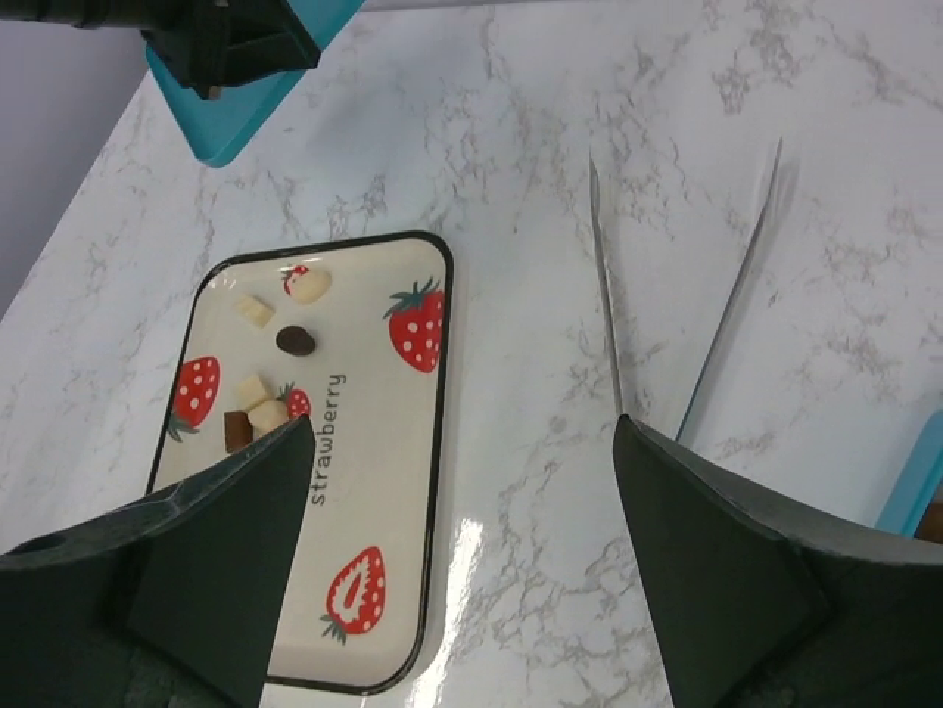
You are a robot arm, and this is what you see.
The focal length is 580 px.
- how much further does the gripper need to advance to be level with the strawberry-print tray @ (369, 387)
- The strawberry-print tray @ (369, 387) is 20.6 cm ahead.
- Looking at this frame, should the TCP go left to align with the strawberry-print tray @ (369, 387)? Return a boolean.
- true
